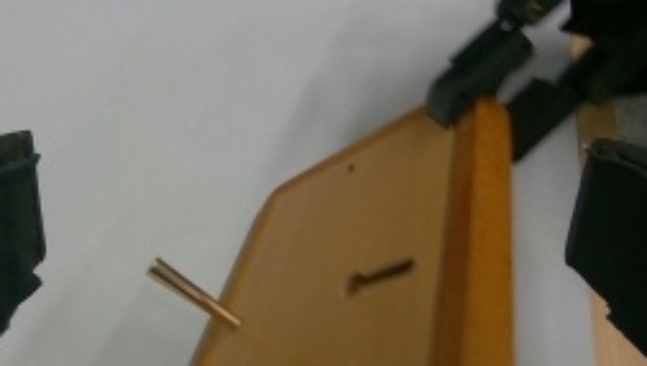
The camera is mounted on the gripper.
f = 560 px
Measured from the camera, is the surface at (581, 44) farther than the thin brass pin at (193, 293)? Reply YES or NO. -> YES
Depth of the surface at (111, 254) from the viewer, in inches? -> 10.1
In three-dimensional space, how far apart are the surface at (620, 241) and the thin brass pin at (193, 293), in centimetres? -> 15.7
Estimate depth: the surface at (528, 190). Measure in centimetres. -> 32.8
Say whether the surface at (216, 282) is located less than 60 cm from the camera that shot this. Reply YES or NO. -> YES
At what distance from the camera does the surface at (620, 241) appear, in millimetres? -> 88
